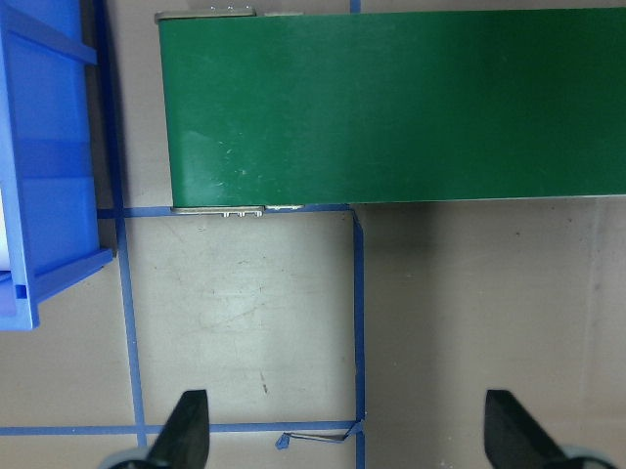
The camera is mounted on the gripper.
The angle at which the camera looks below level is 81°.
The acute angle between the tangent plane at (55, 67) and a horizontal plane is 89°.
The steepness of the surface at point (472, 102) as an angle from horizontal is 1°.
